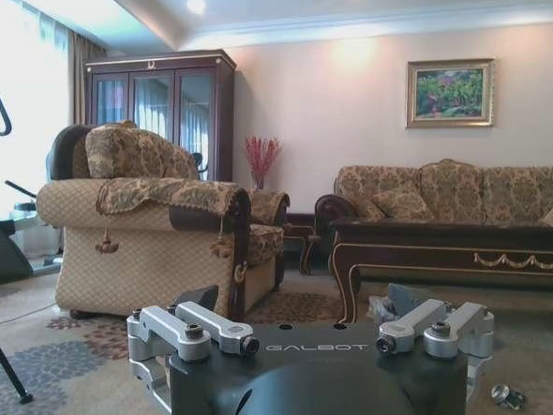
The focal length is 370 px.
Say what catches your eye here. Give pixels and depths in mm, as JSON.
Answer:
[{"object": "silver ball", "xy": [506, 395], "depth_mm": 1063}]

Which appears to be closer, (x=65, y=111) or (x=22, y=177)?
(x=22, y=177)

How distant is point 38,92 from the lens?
3553mm

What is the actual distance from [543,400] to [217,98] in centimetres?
330.8

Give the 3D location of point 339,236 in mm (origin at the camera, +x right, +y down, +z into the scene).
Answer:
(291, 134, 1696)

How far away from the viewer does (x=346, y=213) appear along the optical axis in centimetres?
278.5

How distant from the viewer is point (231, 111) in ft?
12.951

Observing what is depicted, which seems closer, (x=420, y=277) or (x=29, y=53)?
(x=420, y=277)

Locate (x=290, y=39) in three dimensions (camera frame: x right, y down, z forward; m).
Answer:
(0.144, -1.765, 3.878)

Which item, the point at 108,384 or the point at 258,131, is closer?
the point at 108,384

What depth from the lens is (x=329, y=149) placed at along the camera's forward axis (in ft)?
12.398

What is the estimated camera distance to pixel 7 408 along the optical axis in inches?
40.61

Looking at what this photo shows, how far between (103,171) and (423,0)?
3.273m

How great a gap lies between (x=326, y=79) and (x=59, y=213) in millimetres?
2932

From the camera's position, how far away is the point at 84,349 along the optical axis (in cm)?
143.3

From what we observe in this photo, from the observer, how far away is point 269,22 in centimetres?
388.3

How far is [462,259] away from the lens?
1.577 meters

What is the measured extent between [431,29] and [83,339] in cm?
382.8
